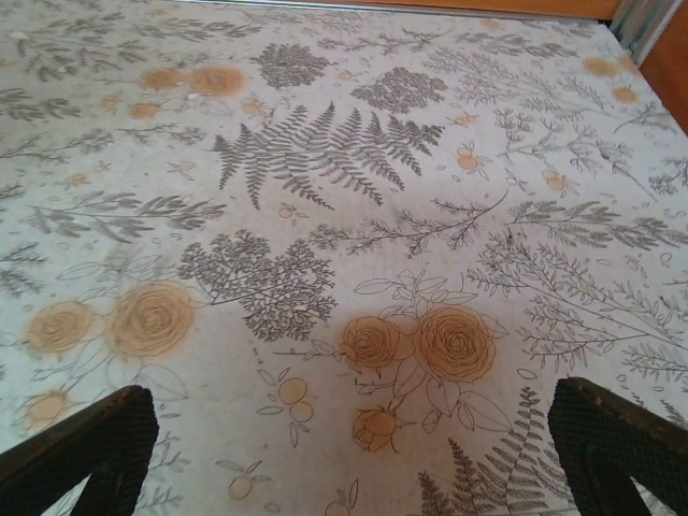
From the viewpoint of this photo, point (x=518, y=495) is 166 mm away.
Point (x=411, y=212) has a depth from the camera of 247 mm.
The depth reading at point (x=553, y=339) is 206 mm.
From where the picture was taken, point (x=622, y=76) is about 347 mm away.
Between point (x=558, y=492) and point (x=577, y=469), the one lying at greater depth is point (x=558, y=492).
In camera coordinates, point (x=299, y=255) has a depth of 225 mm.
